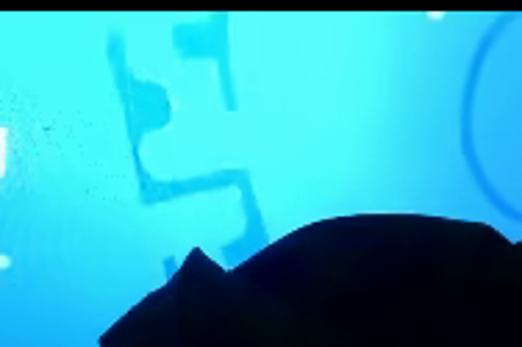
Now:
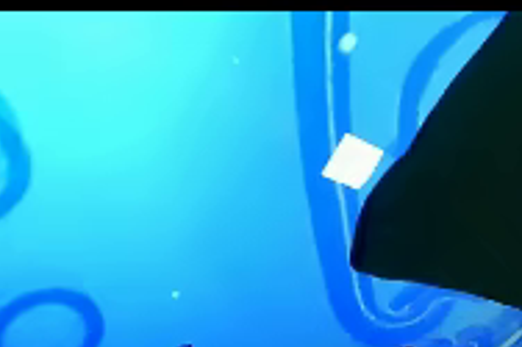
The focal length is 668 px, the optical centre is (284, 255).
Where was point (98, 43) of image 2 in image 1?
out of view
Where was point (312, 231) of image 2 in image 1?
out of view
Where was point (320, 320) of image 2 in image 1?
out of view
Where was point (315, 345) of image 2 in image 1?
out of view
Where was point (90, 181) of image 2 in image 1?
out of view
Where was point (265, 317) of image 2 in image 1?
out of view
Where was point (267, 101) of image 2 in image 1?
out of view
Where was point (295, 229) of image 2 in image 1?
out of view
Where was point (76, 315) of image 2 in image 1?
out of view
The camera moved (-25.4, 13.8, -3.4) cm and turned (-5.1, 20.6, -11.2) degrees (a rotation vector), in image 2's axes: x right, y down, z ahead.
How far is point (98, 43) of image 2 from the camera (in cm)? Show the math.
In image 1: out of view, so can't triangulate
Depth ≈ 17.2 cm
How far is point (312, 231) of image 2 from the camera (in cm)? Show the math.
In image 1: out of view, so can't triangulate
Depth ≈ 24.3 cm
